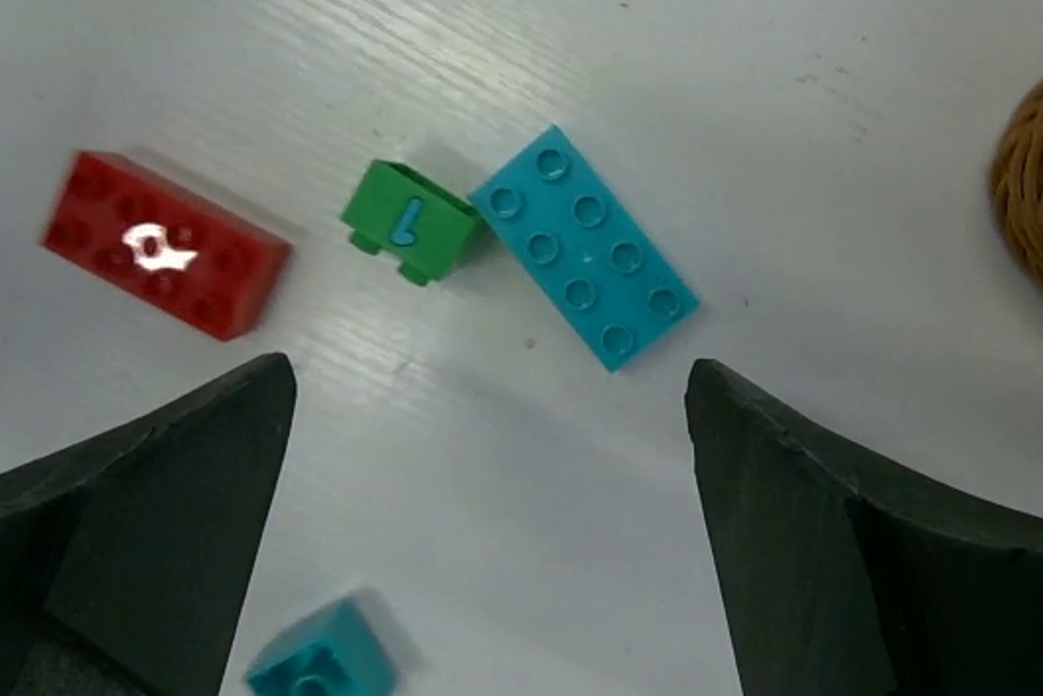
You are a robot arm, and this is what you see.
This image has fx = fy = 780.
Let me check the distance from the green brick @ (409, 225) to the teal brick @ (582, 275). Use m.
About 0.049 metres
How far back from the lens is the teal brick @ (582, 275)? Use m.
About 0.211 metres
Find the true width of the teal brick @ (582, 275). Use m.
About 0.030 metres
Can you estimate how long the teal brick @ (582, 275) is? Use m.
About 0.063 metres
